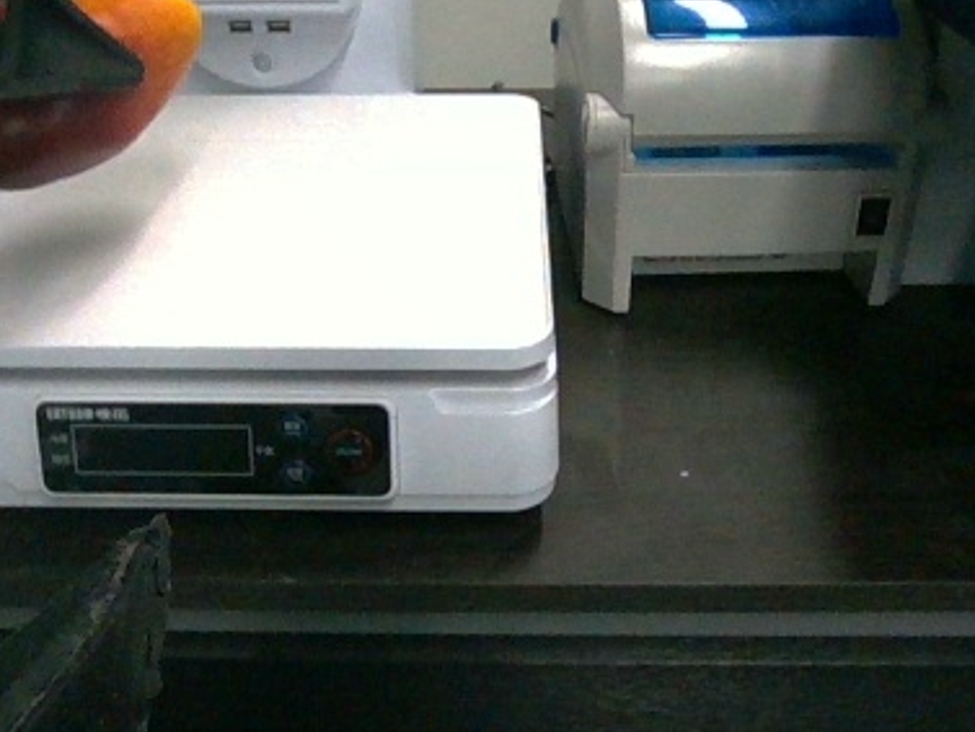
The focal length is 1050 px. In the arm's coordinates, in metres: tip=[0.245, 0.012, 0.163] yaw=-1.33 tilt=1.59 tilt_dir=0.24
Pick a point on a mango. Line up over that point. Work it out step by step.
Mango: at (60, 140)
Going straight down, the gripper lands: below the image
Offset right in the image ≈ -0.171 m
Offset up in the image ≈ 0.286 m
Image right, in the arm's axes = (cos(yaw), sin(yaw)) = (cos(-1.33), sin(-1.33)) = (0.238, -0.971)
Image up, in the arm's axes = (-sin(yaw), cos(yaw)) = (0.971, 0.238)
Move = offset right * image right + offset up * image up = -0.171 * (0.238, -0.971) + 0.286 * (0.971, 0.238) = (0.237, 0.234) m
Target = tip + move = (0.245, 0.012) + (0.237, 0.234) = (0.482, 0.246) m
Length of the move = sqrt(0.237^2 + 0.234^2) = 0.333 m
Already lined up (within 0.02 m)? 0.333 >= 0.02, so no
